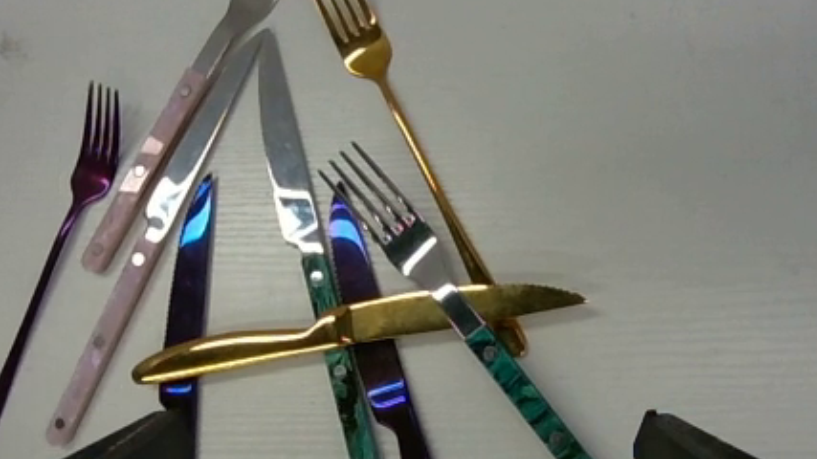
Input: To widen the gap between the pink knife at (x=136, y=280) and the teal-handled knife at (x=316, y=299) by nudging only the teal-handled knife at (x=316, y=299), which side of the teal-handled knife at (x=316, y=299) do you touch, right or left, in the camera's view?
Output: Left
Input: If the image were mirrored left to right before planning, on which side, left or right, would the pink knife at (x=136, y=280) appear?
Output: Right
